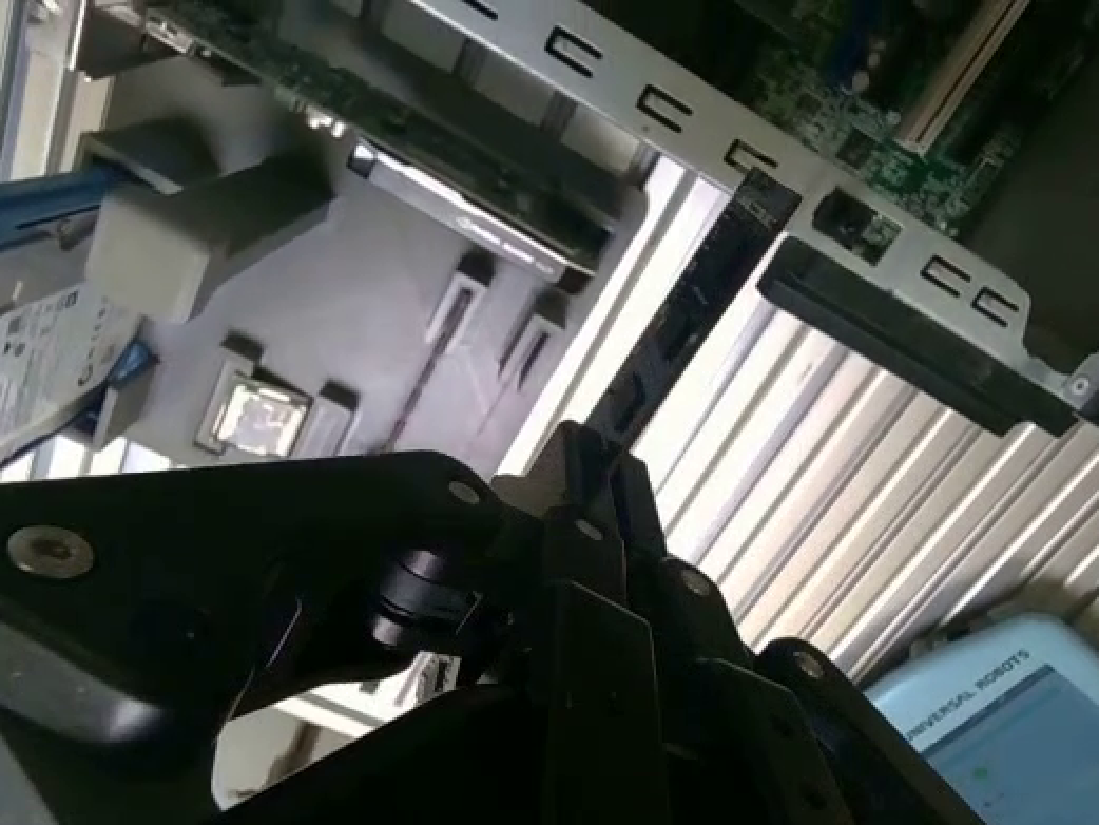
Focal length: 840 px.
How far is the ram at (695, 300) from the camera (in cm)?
14.0
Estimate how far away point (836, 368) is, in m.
0.381
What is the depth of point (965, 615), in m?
0.445
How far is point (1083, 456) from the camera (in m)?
0.399
